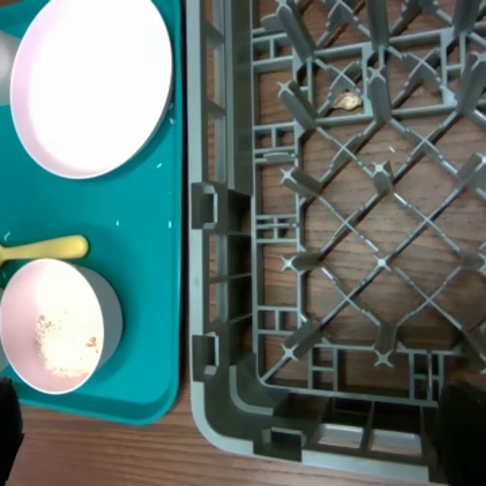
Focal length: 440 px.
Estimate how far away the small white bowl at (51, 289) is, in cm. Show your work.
True size ≈ 12.0 cm
Edge pixels: (11, 365), (102, 278)
Size in pixels = √((102 - 11)² + (365 - 278)²) = 126 px
Distance = focal length · true size / size in pixels = 440 · 12.0 / 126 = 41.9 cm
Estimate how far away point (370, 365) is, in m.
0.322
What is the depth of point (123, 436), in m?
0.414
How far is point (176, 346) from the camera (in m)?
0.380
